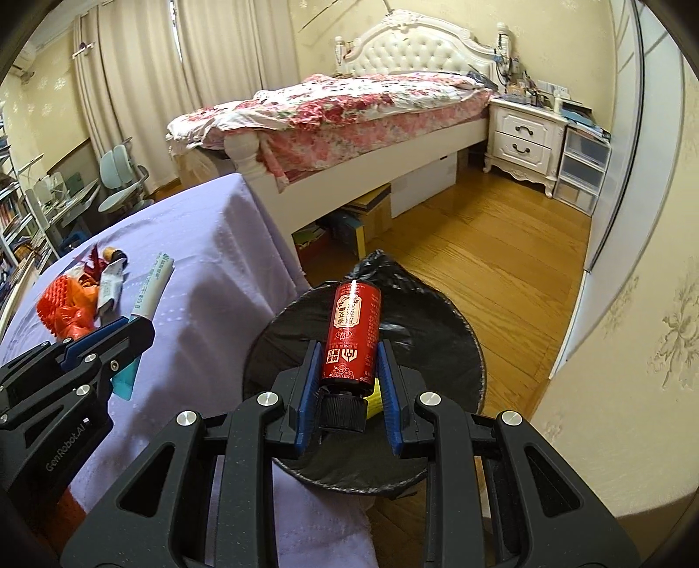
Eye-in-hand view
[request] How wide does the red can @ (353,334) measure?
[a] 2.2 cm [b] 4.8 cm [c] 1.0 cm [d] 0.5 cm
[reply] [a] 2.2 cm
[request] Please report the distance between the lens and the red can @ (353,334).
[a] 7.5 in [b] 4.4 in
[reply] [b] 4.4 in
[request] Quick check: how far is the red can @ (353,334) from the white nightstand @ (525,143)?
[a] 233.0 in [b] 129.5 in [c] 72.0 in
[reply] [c] 72.0 in
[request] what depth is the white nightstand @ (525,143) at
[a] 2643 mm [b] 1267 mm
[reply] [b] 1267 mm
